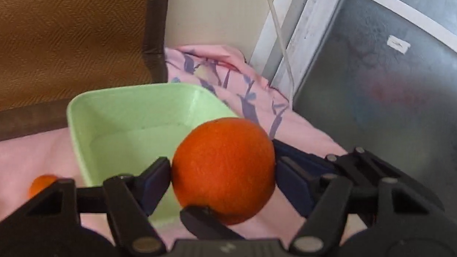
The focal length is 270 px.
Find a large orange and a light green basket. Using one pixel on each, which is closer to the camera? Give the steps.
Large orange: pixel (224, 164), depth ≈ 12.2 cm
Light green basket: pixel (121, 129), depth ≈ 30.0 cm
Comparison: 12.2 < 30.0
Closer to the camera: large orange
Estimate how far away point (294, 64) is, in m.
0.536
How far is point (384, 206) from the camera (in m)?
0.071
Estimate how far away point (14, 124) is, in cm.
24.2
